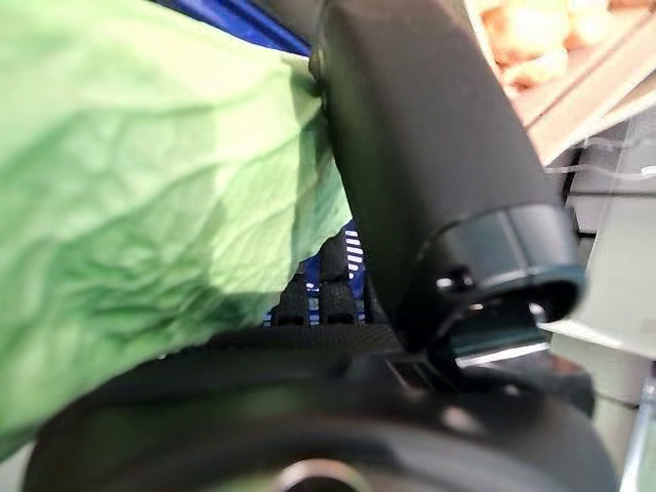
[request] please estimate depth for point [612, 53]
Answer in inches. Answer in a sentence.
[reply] Along the camera's viewing axis, point [612, 53] is 12.4 inches out.
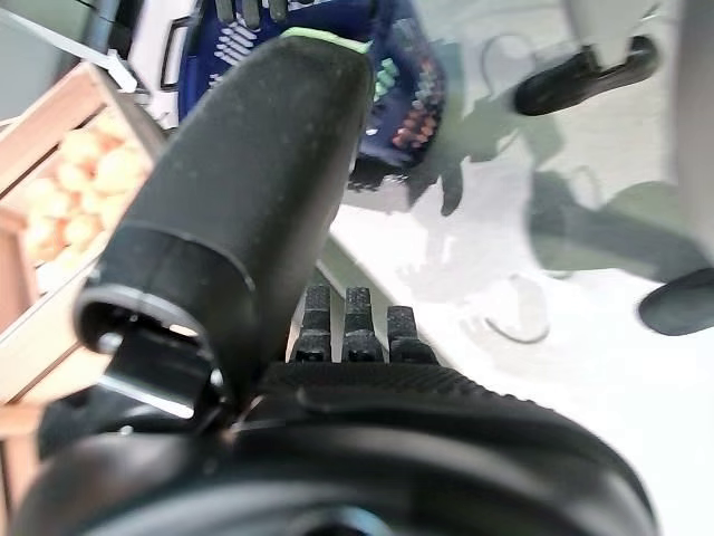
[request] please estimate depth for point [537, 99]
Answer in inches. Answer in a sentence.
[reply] Along the camera's viewing axis, point [537, 99] is 20.3 inches out.
